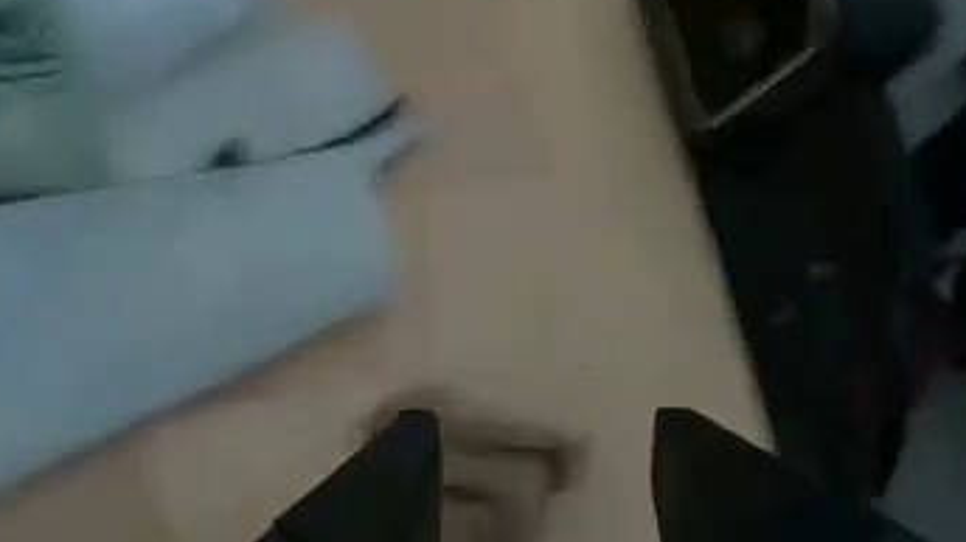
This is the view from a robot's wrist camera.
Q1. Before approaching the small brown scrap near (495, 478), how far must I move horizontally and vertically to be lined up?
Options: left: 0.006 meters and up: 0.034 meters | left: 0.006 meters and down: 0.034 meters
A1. left: 0.006 meters and down: 0.034 meters

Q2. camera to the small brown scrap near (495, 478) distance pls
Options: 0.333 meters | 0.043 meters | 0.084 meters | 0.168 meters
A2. 0.168 meters

